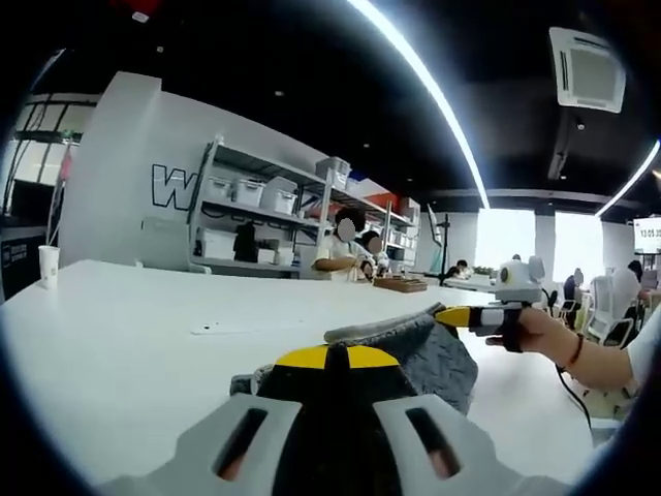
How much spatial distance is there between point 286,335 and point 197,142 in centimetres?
267.6

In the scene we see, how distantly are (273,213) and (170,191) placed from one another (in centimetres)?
127.0

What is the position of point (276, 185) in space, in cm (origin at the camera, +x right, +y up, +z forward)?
(-62.5, 66.9, 222.6)

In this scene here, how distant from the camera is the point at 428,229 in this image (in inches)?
226.67

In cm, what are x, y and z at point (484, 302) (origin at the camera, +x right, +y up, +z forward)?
(85.0, -30.8, 99.1)

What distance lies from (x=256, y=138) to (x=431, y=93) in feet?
7.398

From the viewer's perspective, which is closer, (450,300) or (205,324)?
(205,324)

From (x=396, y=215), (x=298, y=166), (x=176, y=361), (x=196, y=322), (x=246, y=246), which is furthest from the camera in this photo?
(x=396, y=215)

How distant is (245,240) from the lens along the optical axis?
7.608 ft

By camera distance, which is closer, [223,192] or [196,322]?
[196,322]

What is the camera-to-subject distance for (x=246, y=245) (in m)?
2.320

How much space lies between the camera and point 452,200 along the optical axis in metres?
5.108

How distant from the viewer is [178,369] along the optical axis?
7.25 inches

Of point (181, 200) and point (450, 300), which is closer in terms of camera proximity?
point (450, 300)

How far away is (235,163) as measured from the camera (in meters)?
2.233

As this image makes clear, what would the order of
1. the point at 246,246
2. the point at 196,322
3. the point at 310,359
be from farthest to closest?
the point at 246,246
the point at 196,322
the point at 310,359

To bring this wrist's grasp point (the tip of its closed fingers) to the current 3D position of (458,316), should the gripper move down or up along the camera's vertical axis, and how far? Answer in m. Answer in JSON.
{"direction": "down", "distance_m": 0.037}

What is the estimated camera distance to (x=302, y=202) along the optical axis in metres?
3.156

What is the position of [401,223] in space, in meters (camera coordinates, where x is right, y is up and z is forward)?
(1.464, 0.526, 4.612)

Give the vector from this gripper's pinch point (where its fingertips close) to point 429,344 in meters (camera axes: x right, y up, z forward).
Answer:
(0.108, -0.057, 0.085)

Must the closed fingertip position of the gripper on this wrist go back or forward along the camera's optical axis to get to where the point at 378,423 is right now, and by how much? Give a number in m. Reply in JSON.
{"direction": "back", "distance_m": 0.077}

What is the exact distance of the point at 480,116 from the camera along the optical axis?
6.739 ft

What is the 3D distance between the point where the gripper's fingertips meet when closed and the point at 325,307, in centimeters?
56.1

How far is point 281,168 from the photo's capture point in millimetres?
2373

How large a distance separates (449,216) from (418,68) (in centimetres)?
491.7

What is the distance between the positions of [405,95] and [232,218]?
2.614 metres

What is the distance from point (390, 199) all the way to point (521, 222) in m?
3.598
